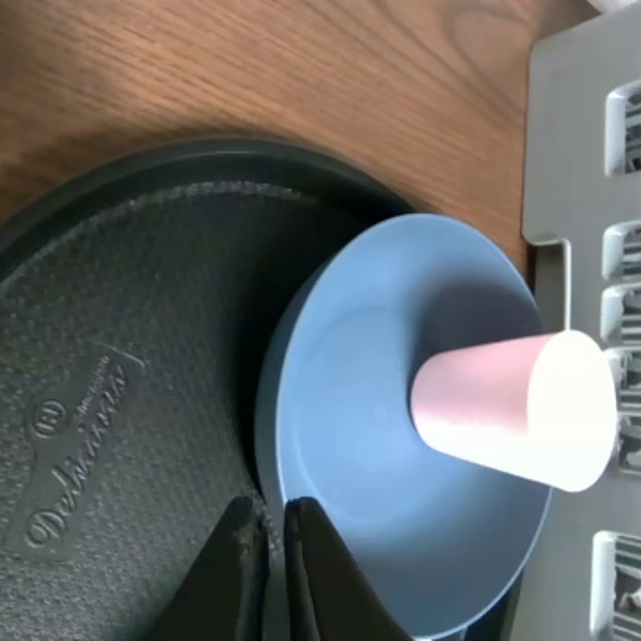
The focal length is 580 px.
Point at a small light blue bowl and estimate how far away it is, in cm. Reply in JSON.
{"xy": [417, 294], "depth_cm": 33.0}
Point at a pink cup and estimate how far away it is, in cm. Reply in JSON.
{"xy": [511, 397], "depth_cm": 26.2}
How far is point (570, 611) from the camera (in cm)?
34.1
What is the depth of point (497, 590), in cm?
29.4
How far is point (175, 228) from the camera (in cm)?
25.8
